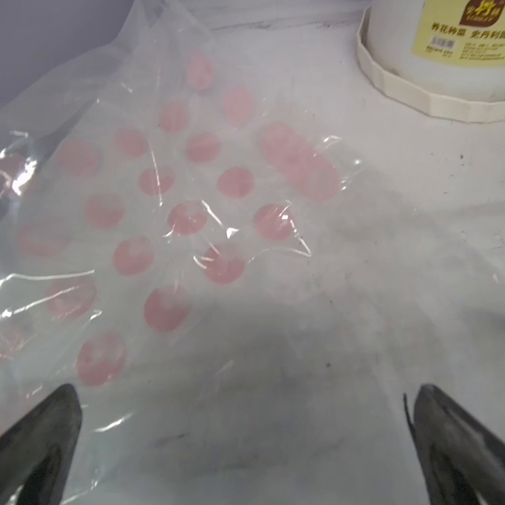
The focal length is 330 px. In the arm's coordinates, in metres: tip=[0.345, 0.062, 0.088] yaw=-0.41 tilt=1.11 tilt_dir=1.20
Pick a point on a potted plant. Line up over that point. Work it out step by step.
Potted plant: at (473, 16)
Going straight down, the gripper lands at: (265, 432)
Offset right in the picture ≈ 0.132 m
Offset up in the picture ≈ 0.189 m
Picture right, in the arm's axes = (cos(yaw), sin(yaw)) = (cos(-0.41), sin(-0.41)) = (0.917, -0.399)
Picture up, in the arm's axes = (-sin(yaw), cos(yaw)) = (0.399, 0.917)
Move = offset right × picture right + offset up × picture up = 0.132 × (0.917, -0.399) + 0.189 × (0.399, 0.917) = (0.196, 0.121) m
New position = tip + move = (0.345, 0.062) + (0.196, 0.121) = (0.541, 0.183) m
Length of the move = √(0.196² + 0.121²) = 0.230 m
Lined up to begin with (within 0.02 m)? 0.230 ≥ 0.02, so no
